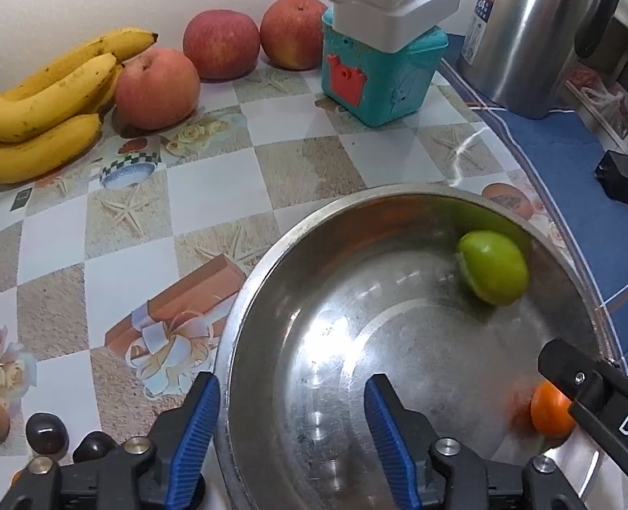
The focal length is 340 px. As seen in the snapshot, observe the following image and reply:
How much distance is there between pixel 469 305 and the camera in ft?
0.655

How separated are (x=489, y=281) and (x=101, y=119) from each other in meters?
0.332

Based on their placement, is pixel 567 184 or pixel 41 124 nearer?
pixel 41 124

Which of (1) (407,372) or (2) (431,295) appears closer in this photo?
(1) (407,372)

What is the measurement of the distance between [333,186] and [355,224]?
52mm

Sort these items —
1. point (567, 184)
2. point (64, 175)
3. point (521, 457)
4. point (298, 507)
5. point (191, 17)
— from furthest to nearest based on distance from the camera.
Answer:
1. point (191, 17)
2. point (567, 184)
3. point (64, 175)
4. point (521, 457)
5. point (298, 507)

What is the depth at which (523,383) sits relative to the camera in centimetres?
17.7

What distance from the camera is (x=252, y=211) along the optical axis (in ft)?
0.722

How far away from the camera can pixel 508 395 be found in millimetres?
174

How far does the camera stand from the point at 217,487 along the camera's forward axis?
14.3 centimetres

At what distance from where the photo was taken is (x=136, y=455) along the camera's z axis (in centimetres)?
6.2

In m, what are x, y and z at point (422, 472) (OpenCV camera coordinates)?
(0.026, 0.049, 0.065)

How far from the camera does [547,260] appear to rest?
0.615 ft

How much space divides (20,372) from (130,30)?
299 mm

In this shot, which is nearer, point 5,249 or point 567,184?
point 5,249

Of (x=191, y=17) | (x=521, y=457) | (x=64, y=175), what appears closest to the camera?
(x=521, y=457)

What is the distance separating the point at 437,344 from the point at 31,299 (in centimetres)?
27.2

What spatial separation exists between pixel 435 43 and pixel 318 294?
203 millimetres

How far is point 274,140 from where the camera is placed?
0.829 feet

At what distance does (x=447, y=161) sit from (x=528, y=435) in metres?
0.209

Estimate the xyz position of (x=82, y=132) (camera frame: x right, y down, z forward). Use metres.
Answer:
(-0.191, -0.110, 0.229)

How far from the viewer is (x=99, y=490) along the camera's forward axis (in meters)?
0.049

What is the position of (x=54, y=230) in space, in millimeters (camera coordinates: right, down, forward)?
(-194, -24, 205)
